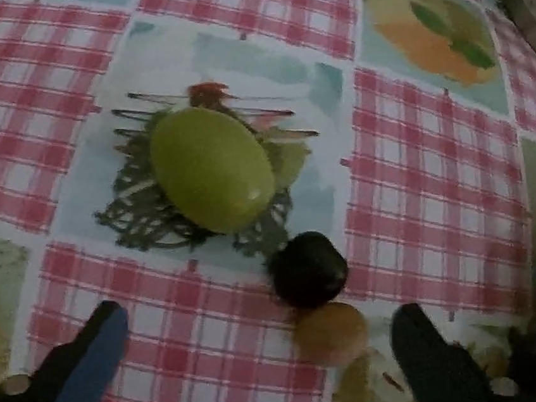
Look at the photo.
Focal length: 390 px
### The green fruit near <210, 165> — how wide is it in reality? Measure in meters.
It measures about 0.049 meters.

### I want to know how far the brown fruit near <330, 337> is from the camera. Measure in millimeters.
It's 129 millimeters away.

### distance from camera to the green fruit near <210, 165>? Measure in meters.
Somewhere near 0.129 meters.

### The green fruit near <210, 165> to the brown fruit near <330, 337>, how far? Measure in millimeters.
Looks like 73 millimeters.

